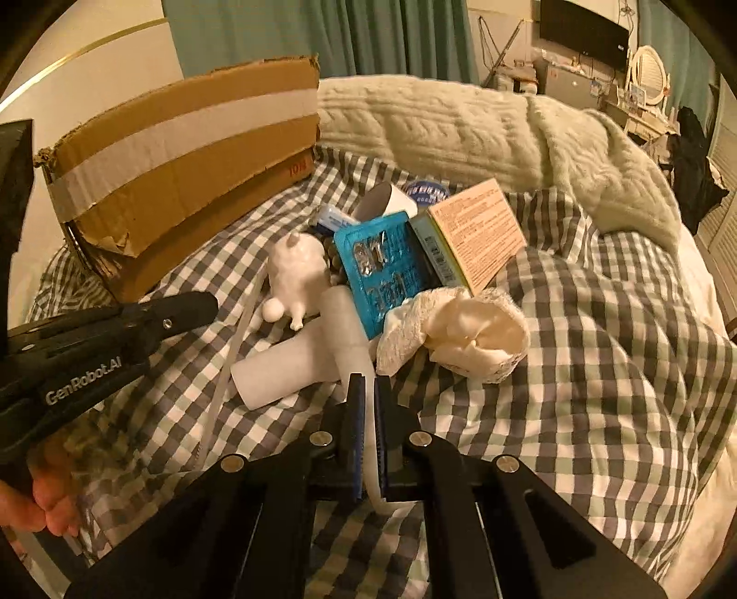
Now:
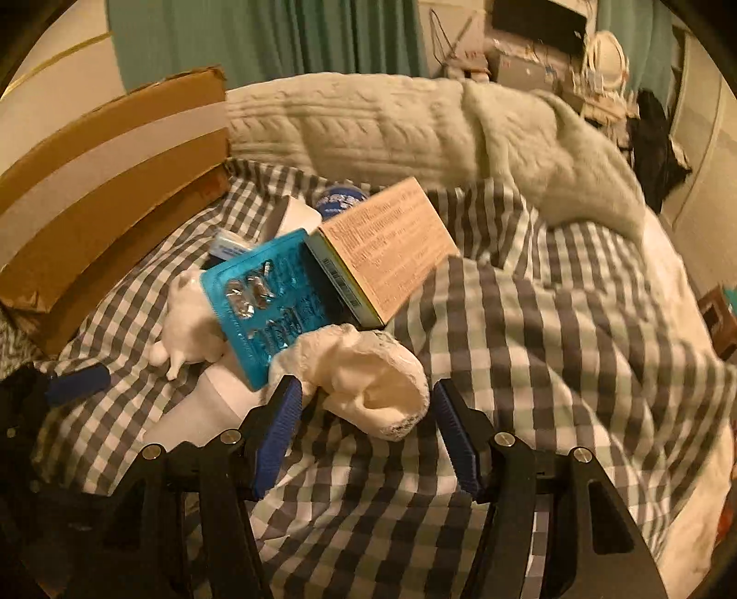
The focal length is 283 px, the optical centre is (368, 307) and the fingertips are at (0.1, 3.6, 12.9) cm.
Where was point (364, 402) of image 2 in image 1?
[477, 345]
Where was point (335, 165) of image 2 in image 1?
[417, 161]
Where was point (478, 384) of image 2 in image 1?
[559, 342]
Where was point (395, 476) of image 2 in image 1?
[489, 423]
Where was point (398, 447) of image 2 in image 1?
[494, 394]
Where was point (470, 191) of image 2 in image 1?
[536, 196]
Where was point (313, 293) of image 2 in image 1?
[413, 266]
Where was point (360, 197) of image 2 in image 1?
[444, 192]
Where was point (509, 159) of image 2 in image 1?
[569, 170]
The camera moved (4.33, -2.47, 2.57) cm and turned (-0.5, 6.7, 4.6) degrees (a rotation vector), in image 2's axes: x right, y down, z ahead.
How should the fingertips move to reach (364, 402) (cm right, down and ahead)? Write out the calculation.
Same point in image 1: (477, 345)
Lens distortion: too large to triangulate
Depth ≈ 11.5 cm
Right of the camera = (x - centre x) × depth / focal length = (364 - 368) × 11.5 / 283 = -0.2 cm
Down from the camera = (y - centre y) × depth / focal length = (402 - 307) × 11.5 / 283 = 3.9 cm
From the fingertips = (right, down, depth) - fingertips = (-0.2, 3.9, 11.5) - (0.1, 3.6, 12.9) = (-0.3, 0.3, -1.4) cm
Between the fingers? yes
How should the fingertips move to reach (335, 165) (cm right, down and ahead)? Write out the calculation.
Same point in image 1: (417, 161)
Lens distortion: too large to triangulate
Depth ≈ 26.2 cm
Right of the camera ≈ -3.4 cm
Down from the camera ≈ -14.6 cm
From the fingertips = (right, down, depth) - fingertips = (-3.4, -14.6, 26.2) - (0.1, 3.6, 12.9) = (-3.5, -18.2, 13.3) cm
Between the fingers? no
